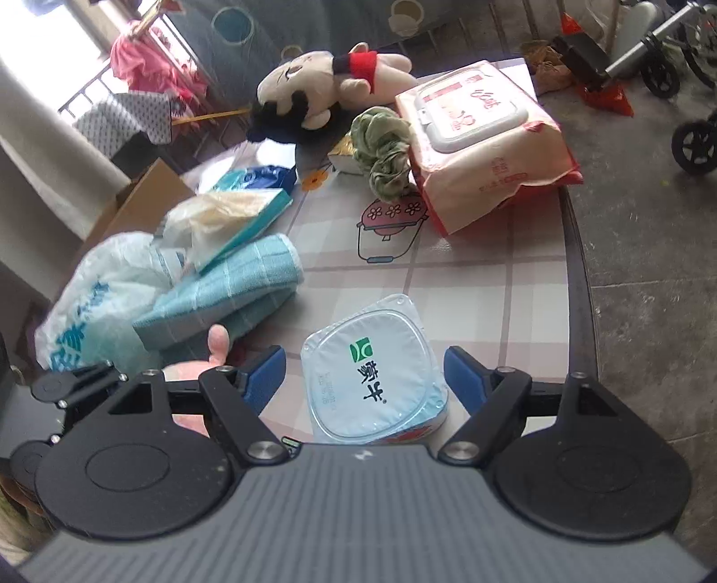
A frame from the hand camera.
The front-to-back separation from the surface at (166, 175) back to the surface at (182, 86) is 42.9 inches.
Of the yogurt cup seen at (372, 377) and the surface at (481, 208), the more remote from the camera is the surface at (481, 208).
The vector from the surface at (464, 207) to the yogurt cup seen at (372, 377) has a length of 5.6 inches.
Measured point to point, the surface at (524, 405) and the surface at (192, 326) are 9.7 inches apart.
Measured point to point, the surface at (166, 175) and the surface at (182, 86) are 64.5 inches apart.
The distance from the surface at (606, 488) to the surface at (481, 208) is 7.9 inches.
